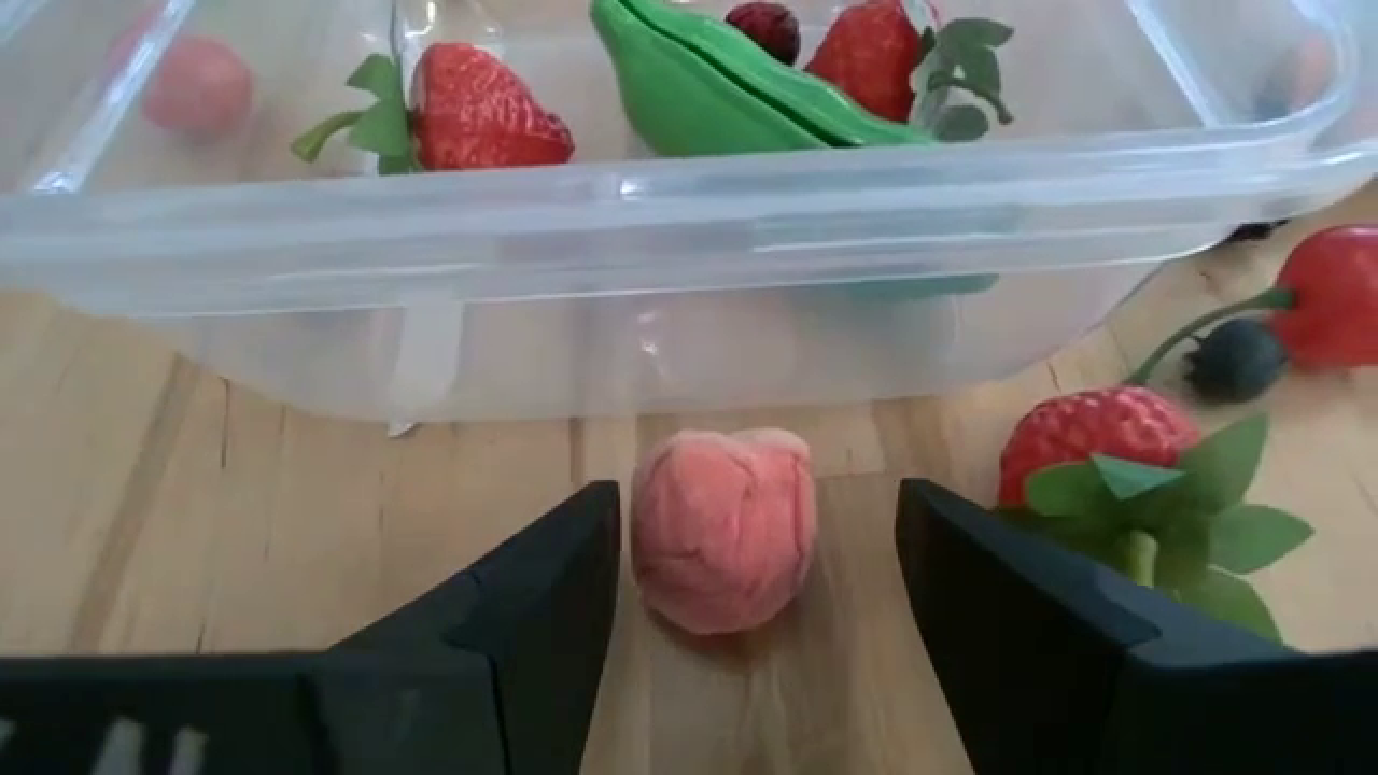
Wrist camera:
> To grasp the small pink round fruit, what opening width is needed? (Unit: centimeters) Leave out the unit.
2.6
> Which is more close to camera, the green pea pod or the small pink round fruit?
small pink round fruit
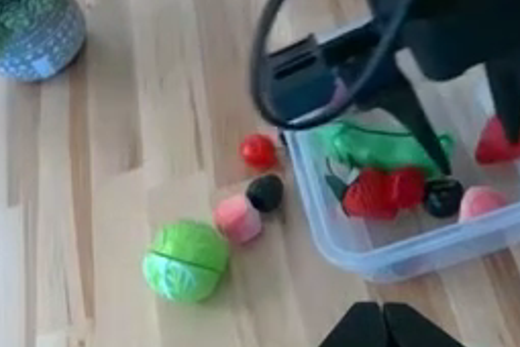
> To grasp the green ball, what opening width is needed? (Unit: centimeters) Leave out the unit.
4.6
